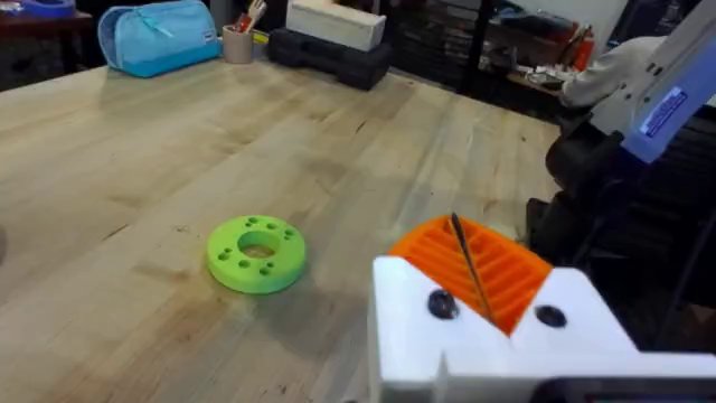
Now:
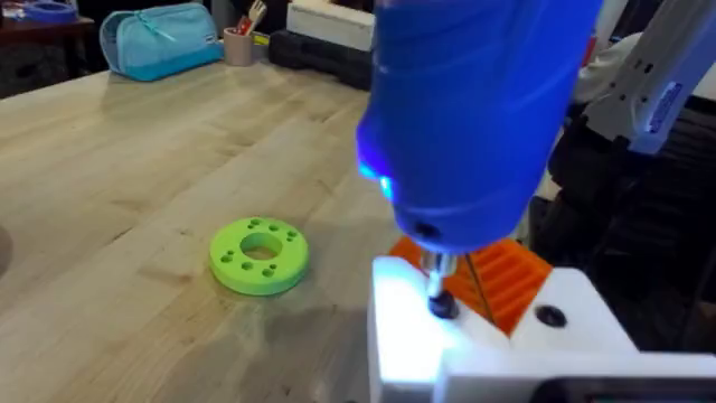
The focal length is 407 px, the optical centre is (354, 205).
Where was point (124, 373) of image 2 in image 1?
[119, 370]
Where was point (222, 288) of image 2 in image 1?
[219, 286]
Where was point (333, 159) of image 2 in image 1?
[332, 158]
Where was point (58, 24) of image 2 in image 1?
[55, 18]
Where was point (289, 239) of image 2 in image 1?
[286, 237]
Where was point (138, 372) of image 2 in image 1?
[133, 369]
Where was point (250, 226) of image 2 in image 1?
[247, 224]
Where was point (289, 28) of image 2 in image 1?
[288, 27]
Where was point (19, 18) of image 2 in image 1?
[16, 12]
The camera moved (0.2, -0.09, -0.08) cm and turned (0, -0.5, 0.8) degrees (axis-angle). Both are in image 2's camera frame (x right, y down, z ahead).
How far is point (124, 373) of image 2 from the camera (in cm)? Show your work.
Match in image 1: (119, 370)
Lens distortion: small
With the camera's turn undone = (119, 370) rotated by (0, 0.5, -0.8) degrees = (126, 372)
Parallax in x = 126 - 124 = 2 px, too small to triangulate
Depth: about 27.8 cm
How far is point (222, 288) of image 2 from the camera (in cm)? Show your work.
Match in image 1: (219, 286)
Lens distortion: small
With the camera's turn undone = (219, 286) rotated by (0, 0.5, -0.8) degrees = (224, 288)
Parallax in x = 224 - 222 = 2 px, too small to triangulate
Depth: about 35.2 cm
